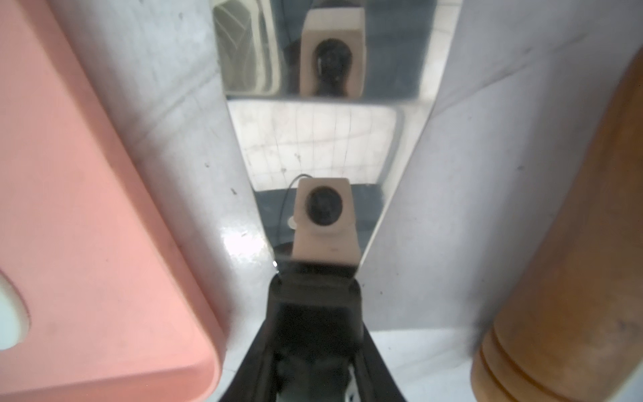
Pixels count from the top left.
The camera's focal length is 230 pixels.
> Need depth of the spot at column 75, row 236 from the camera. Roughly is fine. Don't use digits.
three inches
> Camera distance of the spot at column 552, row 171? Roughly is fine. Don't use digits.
three inches
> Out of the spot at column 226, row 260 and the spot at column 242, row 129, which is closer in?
the spot at column 242, row 129
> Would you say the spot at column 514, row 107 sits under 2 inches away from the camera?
no
